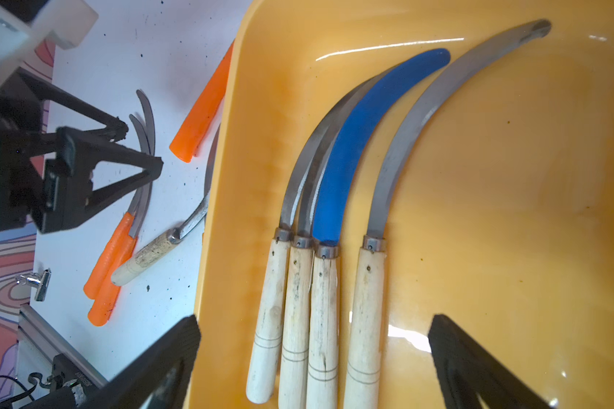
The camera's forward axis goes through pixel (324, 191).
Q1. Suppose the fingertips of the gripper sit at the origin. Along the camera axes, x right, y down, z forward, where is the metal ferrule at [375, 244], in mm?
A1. (41, -15, 81)

